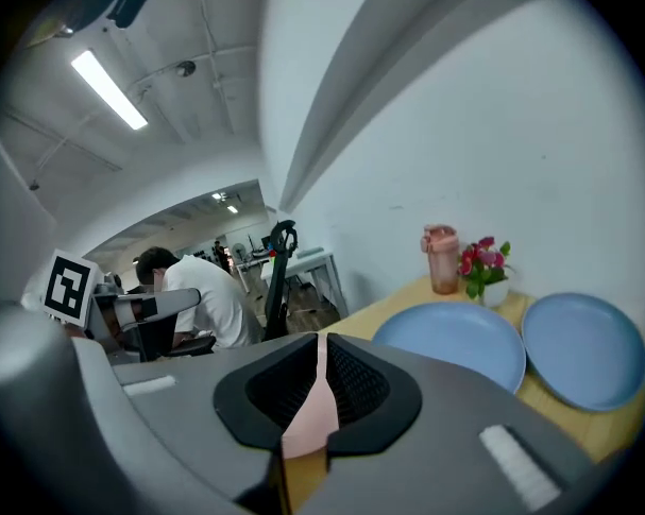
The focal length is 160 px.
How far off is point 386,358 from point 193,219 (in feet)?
18.025

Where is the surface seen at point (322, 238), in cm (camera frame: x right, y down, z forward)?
(0.0, -17.5, 143.5)

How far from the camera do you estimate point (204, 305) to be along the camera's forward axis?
1.927 feet

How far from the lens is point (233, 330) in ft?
2.067

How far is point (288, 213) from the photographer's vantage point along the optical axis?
2.609 metres

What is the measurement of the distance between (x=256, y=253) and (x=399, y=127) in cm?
320.7

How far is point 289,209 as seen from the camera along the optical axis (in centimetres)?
242.2

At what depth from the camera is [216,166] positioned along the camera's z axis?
2.181 m

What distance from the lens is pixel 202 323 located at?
0.582 metres

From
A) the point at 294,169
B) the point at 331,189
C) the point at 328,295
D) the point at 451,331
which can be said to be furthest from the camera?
the point at 328,295

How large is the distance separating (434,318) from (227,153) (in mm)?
3327

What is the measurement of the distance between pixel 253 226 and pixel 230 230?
697mm

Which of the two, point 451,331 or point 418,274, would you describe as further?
point 418,274

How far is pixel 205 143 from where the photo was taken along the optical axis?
2.054 m

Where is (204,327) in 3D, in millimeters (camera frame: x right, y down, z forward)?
(-531, 320, 589)

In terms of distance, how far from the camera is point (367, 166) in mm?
586

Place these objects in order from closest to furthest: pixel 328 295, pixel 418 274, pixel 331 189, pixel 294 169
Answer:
pixel 418 274
pixel 331 189
pixel 294 169
pixel 328 295

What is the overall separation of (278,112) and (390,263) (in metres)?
1.223

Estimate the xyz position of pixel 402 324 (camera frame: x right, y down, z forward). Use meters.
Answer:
(0.160, 0.135, 0.289)

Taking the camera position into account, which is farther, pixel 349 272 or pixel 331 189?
pixel 349 272

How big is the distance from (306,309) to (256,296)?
5.060ft

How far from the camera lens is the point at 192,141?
1957mm

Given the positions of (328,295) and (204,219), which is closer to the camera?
(328,295)
